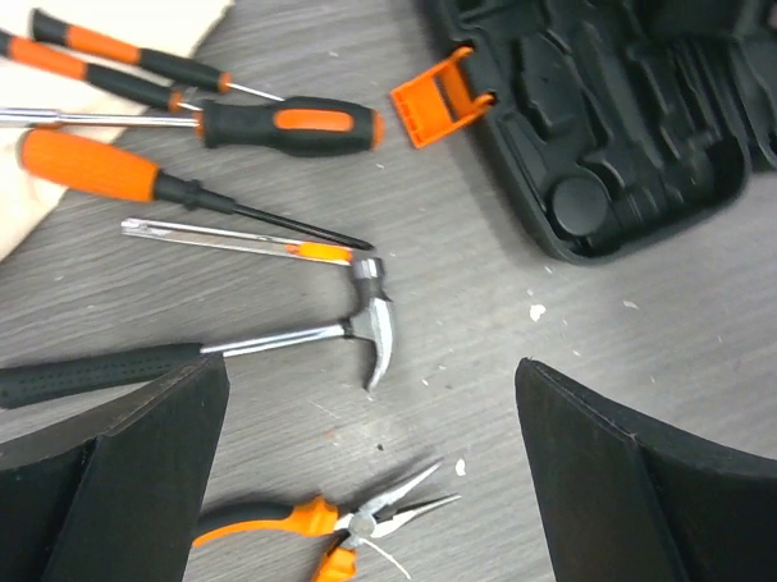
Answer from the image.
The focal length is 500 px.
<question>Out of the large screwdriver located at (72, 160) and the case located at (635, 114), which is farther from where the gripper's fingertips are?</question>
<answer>The case</answer>
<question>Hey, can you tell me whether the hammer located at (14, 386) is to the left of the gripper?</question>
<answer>Yes</answer>
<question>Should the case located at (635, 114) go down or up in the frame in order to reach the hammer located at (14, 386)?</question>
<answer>Down</answer>
